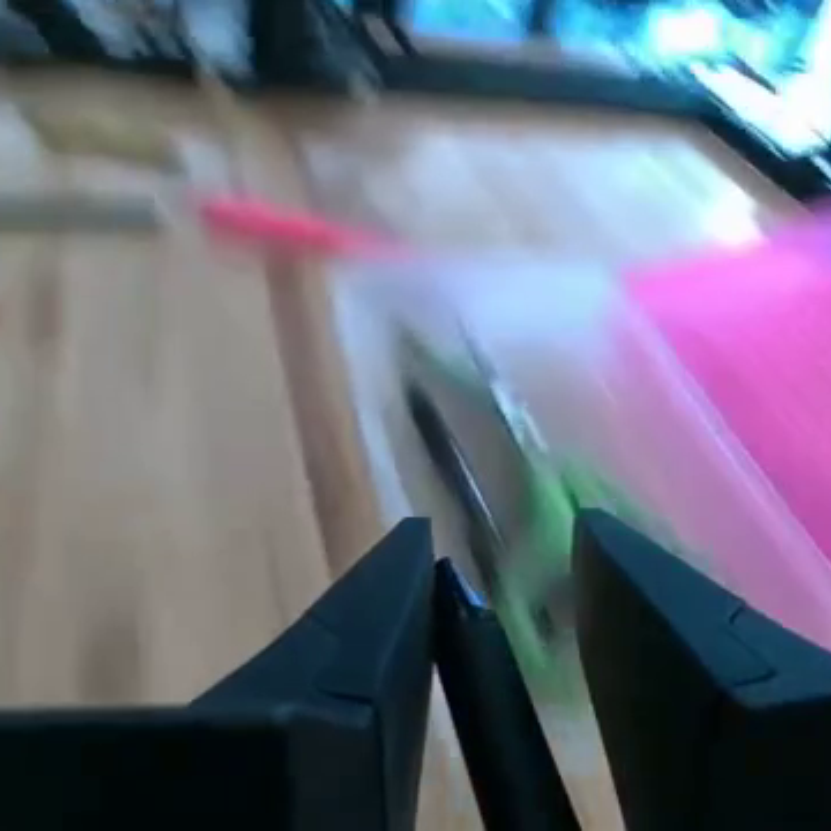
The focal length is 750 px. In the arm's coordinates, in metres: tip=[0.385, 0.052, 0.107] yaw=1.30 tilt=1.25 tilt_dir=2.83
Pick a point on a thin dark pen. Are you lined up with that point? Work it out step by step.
Thin dark pen: pixel (488, 684)
Spot straight below the gripper: below the image
Gap right in the image ≈ -0.005 m
Gap up in the image ≈ -0.026 m (measured parallel to the ground, though from here the point appears above the landing spot)
Image right, in the arm's axes = (cos(yaw), sin(yaw)) = (cos(1.30), sin(1.30)) = (0.267, 0.964)
Image up, in the arm's axes = (-sin(yaw), cos(yaw)) = (-0.964, 0.267)
Move = gap right × image right + gap up × image up = -0.005 × (0.267, 0.964) + (-0.026) × (-0.964, 0.267) = (0.024, -0.012) m
Target = tip + move = (0.385, 0.052) + (0.024, -0.012) = (0.409, 0.040) m
Length of the move = √(0.024² + (-0.012)²) = 0.027 m
Lined up (within 0.02 m)? 0.027 ≥ 0.02, so no
